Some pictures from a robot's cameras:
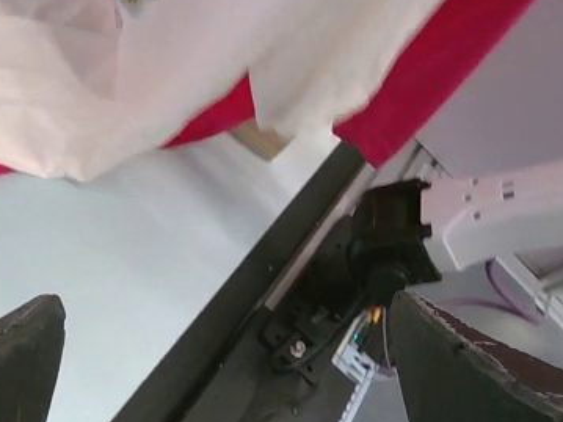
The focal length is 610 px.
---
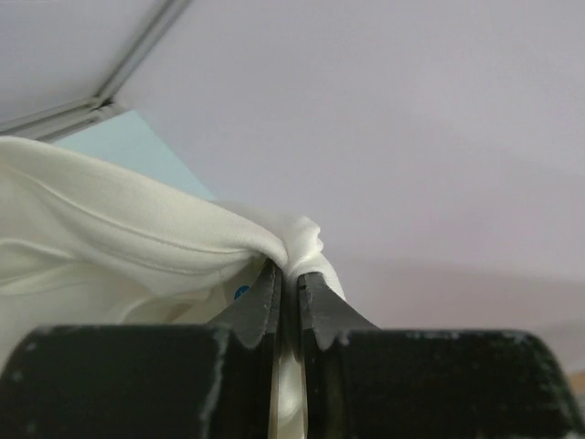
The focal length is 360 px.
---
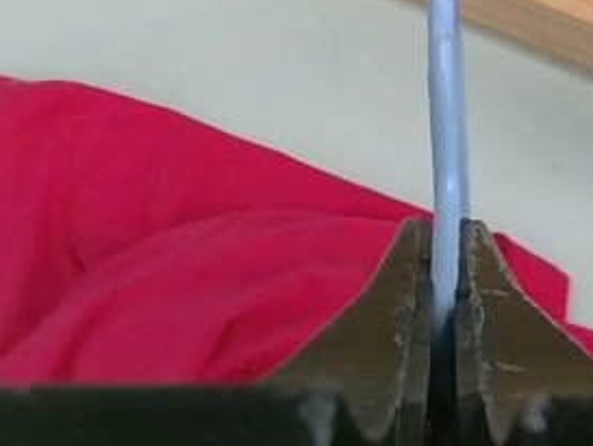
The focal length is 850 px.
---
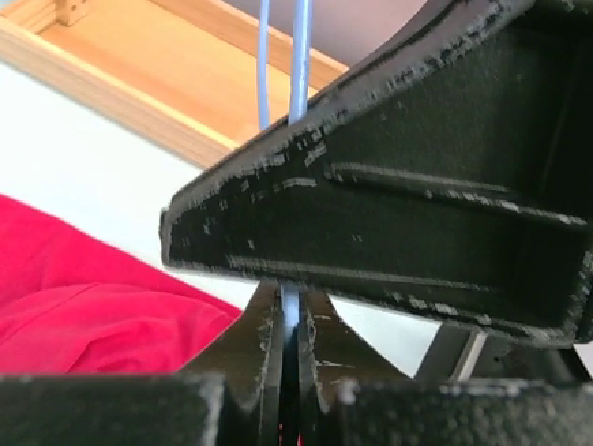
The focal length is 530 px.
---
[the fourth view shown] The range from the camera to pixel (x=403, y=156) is 10.5 cm.
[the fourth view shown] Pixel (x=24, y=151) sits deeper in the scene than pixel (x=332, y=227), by 45.3 cm.
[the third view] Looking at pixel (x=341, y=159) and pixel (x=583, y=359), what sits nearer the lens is pixel (x=583, y=359).
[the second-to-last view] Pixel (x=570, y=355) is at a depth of 8.6 cm.
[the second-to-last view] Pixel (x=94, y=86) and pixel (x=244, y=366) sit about 23.8 cm from each other.
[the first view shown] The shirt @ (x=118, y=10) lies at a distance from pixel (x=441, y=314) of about 40.4 cm.
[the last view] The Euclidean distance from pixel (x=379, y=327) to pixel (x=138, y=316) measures 25.9 cm.
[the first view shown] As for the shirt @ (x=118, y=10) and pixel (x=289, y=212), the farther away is pixel (x=289, y=212).
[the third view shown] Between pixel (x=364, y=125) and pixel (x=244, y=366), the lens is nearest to pixel (x=244, y=366).
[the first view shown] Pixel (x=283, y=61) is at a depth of 38.5 cm.
